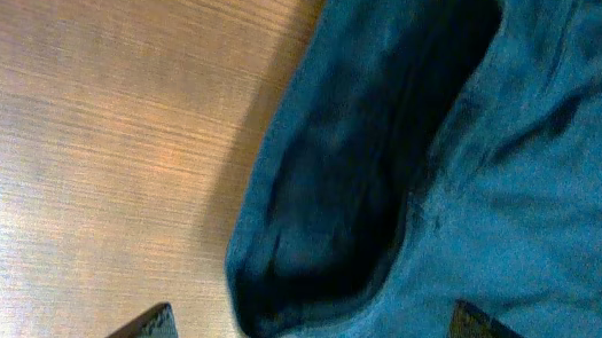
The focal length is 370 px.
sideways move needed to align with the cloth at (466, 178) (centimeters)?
6.3 cm to the right

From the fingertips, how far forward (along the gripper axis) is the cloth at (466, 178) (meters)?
0.071 m

